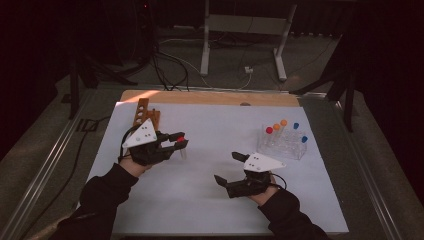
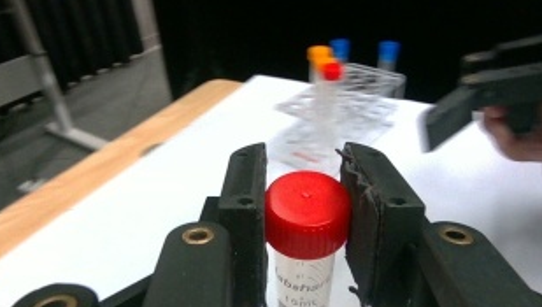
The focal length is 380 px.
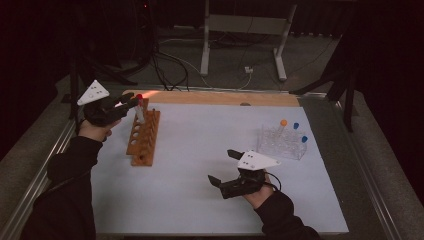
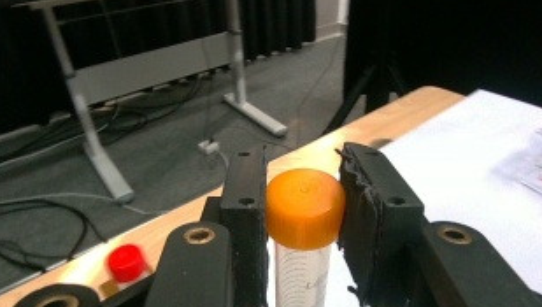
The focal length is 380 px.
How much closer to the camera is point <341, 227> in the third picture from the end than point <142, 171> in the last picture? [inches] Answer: 59.5 inches
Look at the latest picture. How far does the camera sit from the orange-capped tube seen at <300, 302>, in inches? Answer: 4.3 inches
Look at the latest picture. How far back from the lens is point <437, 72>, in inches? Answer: 53.8 inches
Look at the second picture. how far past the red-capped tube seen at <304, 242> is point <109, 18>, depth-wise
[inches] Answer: 89.3 inches
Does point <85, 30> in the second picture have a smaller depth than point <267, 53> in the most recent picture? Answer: yes
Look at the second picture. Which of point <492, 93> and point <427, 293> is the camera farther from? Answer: point <492, 93>
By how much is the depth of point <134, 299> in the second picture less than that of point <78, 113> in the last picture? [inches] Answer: 57.4 inches
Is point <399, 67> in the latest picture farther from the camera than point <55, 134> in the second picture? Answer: no
